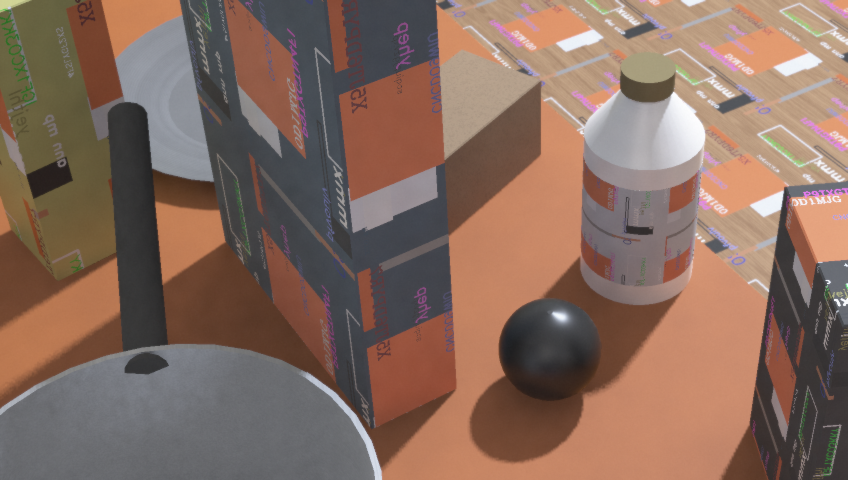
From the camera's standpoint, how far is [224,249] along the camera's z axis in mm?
906

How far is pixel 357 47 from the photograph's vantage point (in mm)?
628

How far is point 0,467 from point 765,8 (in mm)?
2146

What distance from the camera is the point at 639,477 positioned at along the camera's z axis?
75.0 centimetres

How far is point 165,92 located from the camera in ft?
3.390

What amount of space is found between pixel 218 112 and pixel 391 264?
16.2 cm

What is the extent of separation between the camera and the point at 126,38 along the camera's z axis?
1101 mm

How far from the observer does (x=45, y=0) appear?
784 millimetres

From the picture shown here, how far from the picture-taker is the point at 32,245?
0.902m

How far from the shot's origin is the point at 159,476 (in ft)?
2.396

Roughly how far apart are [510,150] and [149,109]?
0.269 meters

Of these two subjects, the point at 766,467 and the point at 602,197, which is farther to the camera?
the point at 602,197

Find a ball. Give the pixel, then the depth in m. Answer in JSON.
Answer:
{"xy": [549, 349], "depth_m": 0.756}

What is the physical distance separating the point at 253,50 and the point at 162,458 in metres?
0.212

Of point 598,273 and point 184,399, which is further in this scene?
point 598,273

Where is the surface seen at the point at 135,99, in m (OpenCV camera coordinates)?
(-0.207, -0.101, 1.018)

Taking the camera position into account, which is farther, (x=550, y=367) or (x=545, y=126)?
(x=545, y=126)

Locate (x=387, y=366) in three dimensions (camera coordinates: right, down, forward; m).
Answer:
(-0.020, 0.068, 0.761)
